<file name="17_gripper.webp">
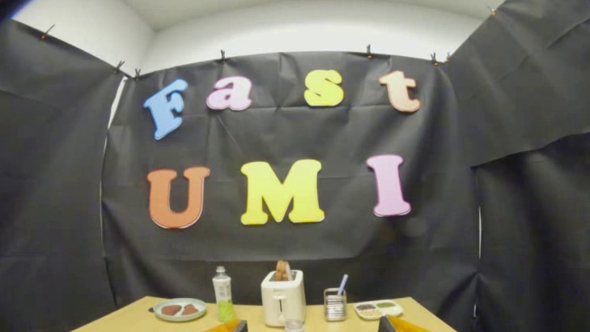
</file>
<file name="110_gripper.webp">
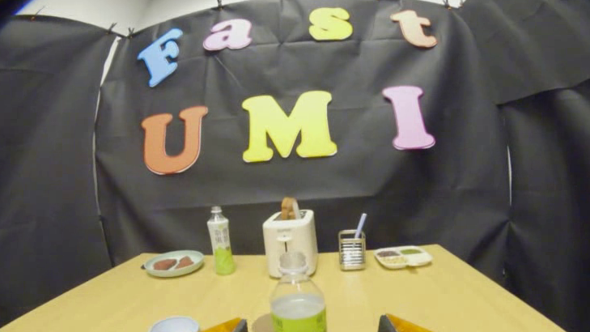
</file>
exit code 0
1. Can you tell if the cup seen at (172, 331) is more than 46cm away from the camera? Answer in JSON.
{"value": false}
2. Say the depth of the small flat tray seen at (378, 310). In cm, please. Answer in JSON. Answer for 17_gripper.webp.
{"value_cm": 69.6}
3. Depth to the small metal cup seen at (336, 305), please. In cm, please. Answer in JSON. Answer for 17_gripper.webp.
{"value_cm": 71.8}
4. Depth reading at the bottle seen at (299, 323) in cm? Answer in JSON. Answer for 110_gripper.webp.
{"value_cm": 20.7}
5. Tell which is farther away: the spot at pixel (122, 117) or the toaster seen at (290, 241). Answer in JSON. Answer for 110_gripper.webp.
{"value": "spot at pixel (122, 117)"}
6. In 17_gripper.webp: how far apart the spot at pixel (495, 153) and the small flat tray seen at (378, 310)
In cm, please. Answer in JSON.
{"value_cm": 87.3}
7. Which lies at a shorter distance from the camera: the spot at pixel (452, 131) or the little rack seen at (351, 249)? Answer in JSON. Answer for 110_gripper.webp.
{"value": "little rack seen at (351, 249)"}
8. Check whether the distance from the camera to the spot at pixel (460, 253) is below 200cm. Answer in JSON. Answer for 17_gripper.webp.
{"value": true}
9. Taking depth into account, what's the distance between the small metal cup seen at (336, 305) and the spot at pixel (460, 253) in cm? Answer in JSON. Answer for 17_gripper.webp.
{"value_cm": 63.9}
